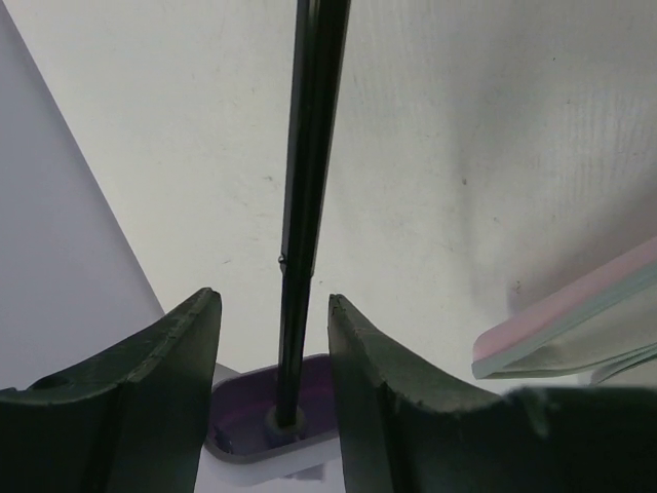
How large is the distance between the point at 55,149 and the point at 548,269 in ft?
1.611

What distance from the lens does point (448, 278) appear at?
0.966 feet

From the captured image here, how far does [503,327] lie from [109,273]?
18.86 inches

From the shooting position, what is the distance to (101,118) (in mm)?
422

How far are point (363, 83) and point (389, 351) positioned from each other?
0.191 metres

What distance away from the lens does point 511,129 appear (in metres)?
0.221

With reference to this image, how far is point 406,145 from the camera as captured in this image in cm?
25.7

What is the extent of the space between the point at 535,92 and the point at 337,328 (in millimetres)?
154

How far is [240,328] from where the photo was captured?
505 millimetres

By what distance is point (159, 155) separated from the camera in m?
0.400

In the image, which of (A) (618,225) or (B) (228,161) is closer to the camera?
(A) (618,225)

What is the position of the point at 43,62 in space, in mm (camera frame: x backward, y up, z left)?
(-421, 186, 288)

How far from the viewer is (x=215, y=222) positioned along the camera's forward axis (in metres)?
0.412

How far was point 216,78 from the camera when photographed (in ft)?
1.006

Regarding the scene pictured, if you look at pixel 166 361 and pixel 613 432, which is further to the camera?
pixel 166 361

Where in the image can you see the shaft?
(305, 154)

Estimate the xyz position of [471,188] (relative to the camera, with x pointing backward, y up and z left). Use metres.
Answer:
(-0.250, 0.032, -0.077)

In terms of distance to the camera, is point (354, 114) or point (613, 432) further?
point (354, 114)
